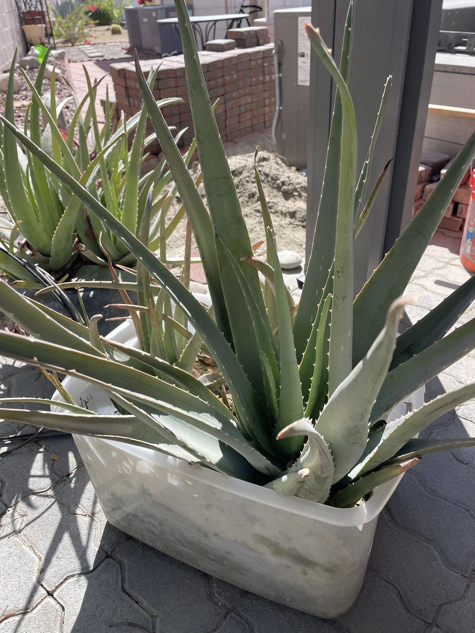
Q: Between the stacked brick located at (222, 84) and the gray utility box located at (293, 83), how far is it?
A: 58.5 cm
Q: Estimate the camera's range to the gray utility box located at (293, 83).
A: 406.7 cm
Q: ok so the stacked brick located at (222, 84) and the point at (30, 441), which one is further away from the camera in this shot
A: the stacked brick located at (222, 84)
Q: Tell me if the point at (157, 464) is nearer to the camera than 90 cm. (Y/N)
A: N
